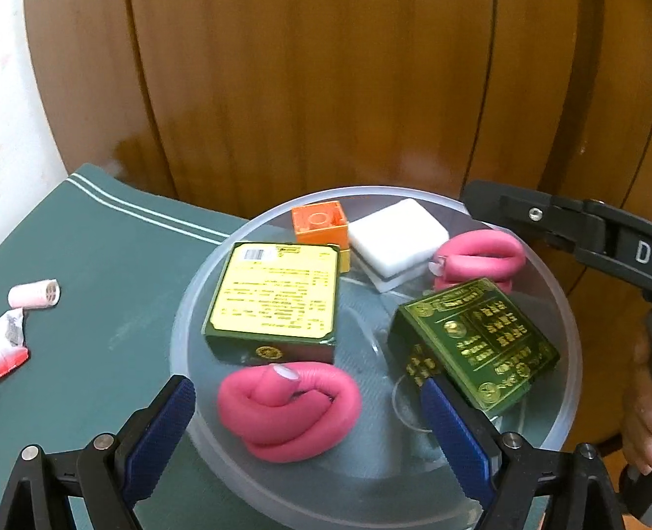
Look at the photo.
1. Estimate how far from the lens the wooden door at (308,70) is. Measure in millimetres. Tell me briefly.
Close to 179 mm.
2. Could you estimate how much farther the green table at (112,267) is from the camera than the white sponge at (399,237)? Measure in millimetres. Tell me briefly.
Looks like 43 mm.
3. Work out whether the orange block at (321,230) or the surface at (286,143) is the more distant one. Tell me briefly.
The surface at (286,143) is further.
